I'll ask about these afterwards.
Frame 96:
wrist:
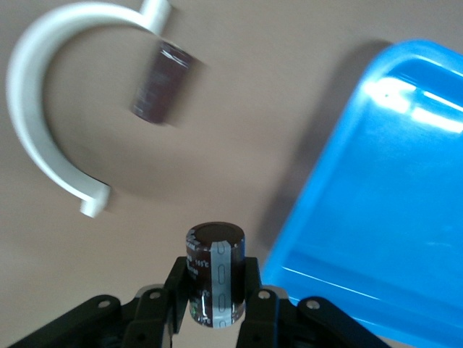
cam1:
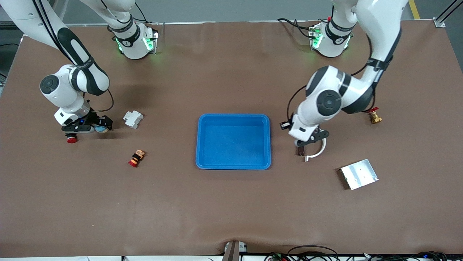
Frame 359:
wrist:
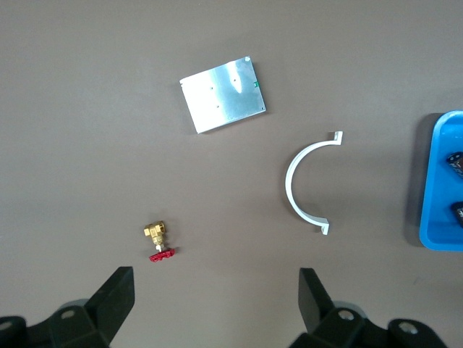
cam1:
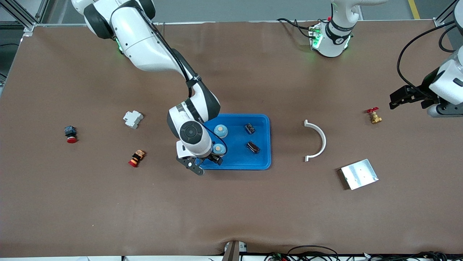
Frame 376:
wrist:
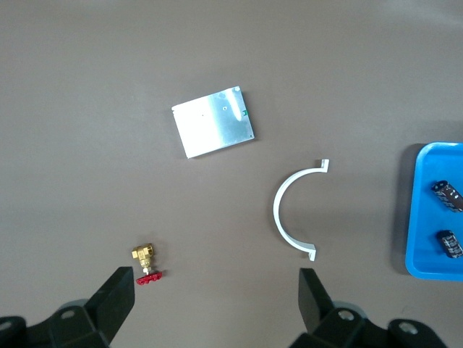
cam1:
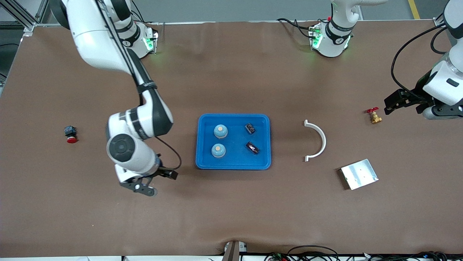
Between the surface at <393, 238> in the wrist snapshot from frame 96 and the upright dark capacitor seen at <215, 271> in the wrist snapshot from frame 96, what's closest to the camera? The upright dark capacitor seen at <215, 271> in the wrist snapshot from frame 96
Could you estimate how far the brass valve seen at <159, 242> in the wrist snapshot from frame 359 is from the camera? ~565mm
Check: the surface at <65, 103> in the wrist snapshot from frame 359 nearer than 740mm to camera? Yes
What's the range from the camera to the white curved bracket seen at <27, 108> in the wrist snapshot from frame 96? ~234mm
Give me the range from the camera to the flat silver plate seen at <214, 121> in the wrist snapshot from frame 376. ~512mm
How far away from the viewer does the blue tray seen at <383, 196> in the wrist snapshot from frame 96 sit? ~274mm
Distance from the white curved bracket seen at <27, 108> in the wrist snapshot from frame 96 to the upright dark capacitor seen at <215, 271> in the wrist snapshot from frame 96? ~219mm
